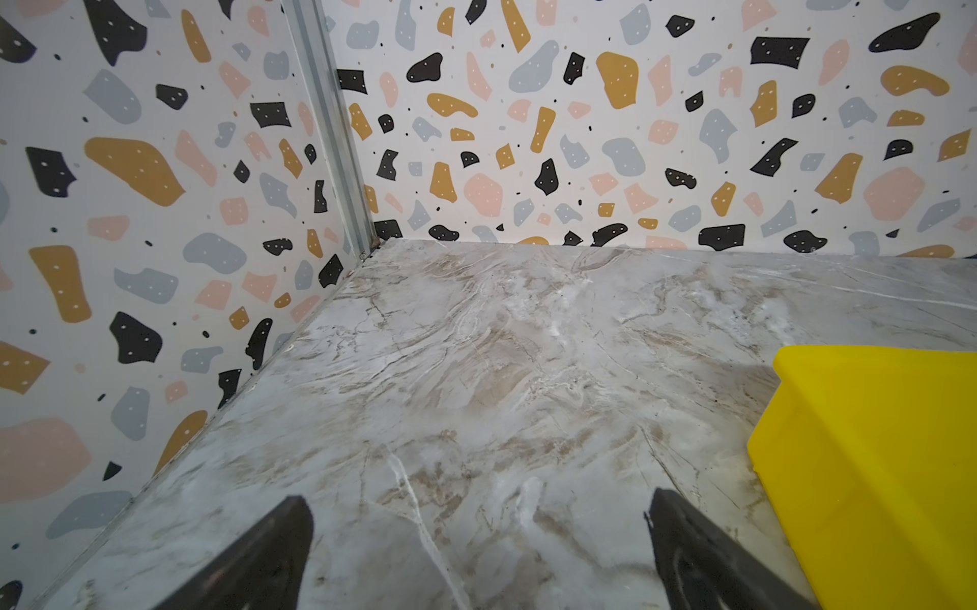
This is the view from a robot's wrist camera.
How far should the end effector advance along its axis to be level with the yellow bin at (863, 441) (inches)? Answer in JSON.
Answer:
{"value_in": 1.8}
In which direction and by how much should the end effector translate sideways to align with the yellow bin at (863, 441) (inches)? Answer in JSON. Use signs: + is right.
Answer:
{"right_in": 6.5}
